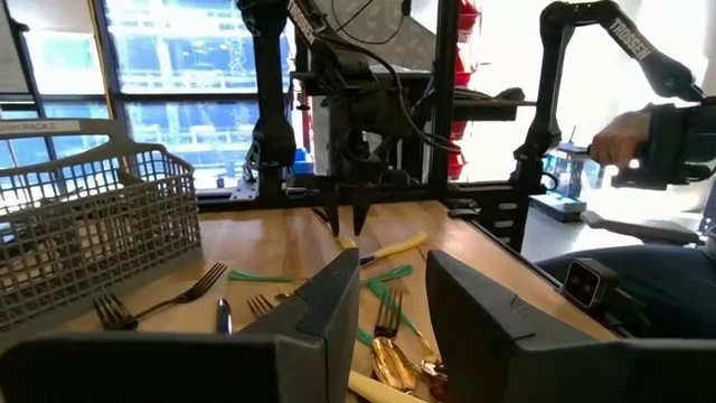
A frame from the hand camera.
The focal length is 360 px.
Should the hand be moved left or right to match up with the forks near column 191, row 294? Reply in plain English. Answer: left
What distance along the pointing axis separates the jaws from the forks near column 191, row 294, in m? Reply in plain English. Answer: Around 0.285 m forward.
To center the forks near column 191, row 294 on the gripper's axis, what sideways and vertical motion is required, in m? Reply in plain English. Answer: It's 0.221 m left and 0.202 m down.
